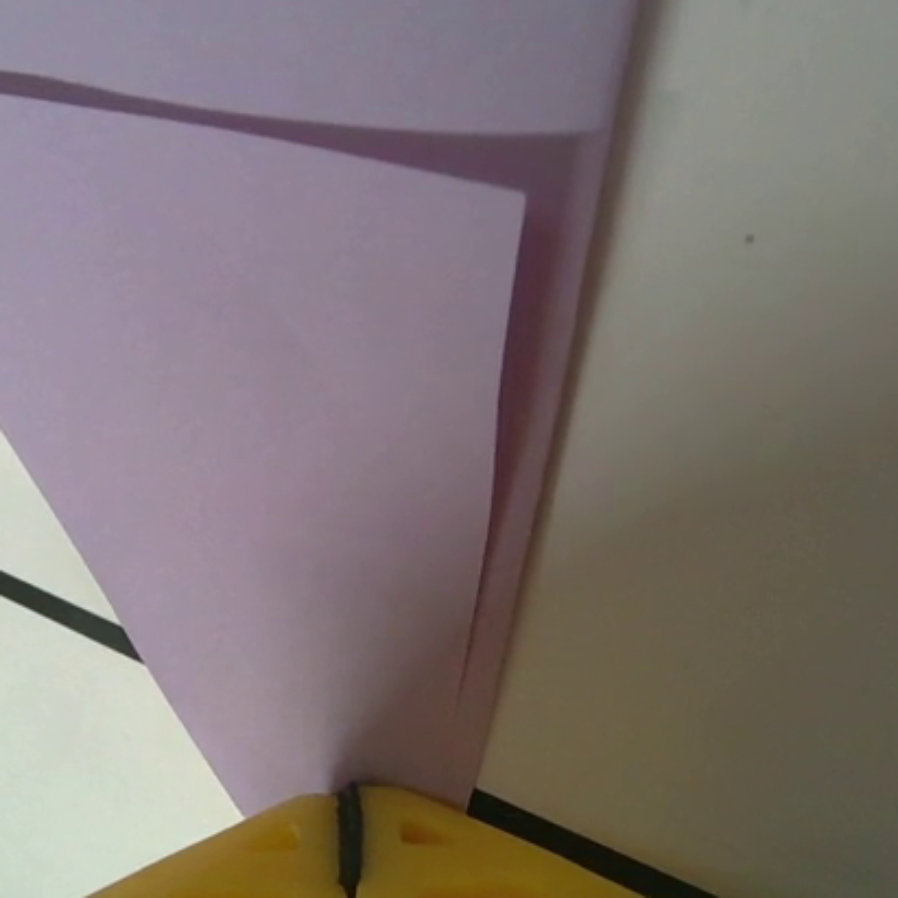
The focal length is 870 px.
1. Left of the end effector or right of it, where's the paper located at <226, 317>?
I'm going with left.
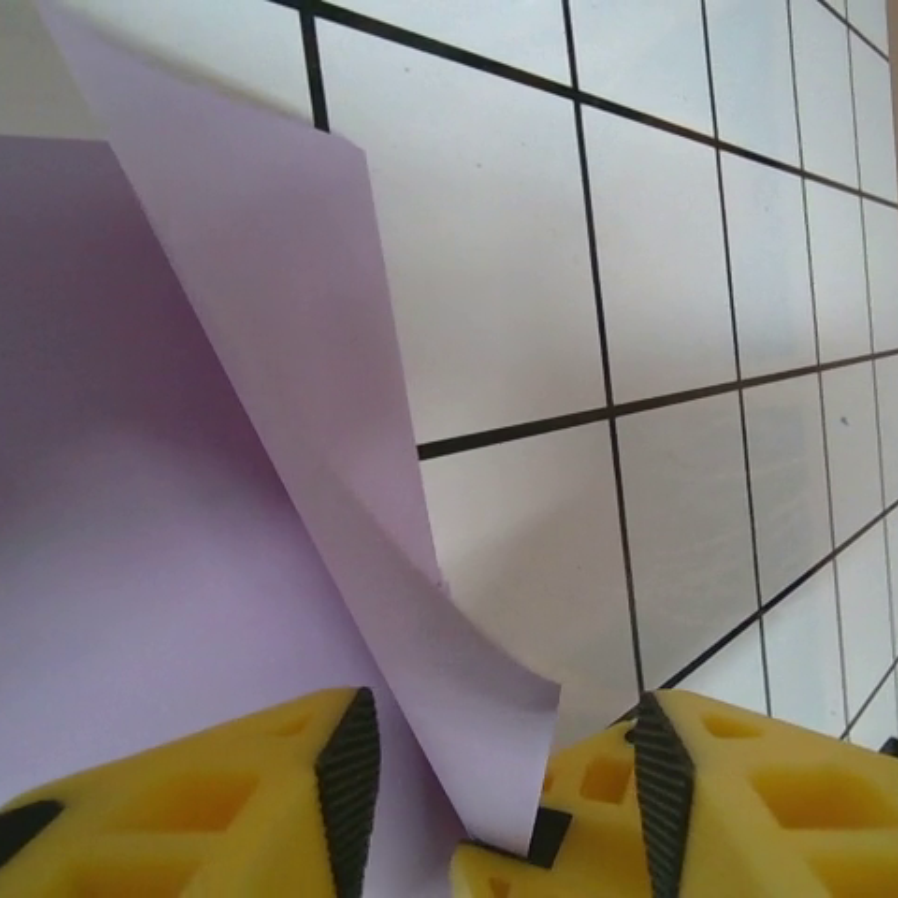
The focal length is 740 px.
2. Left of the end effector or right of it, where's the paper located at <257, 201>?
I'm going with left.
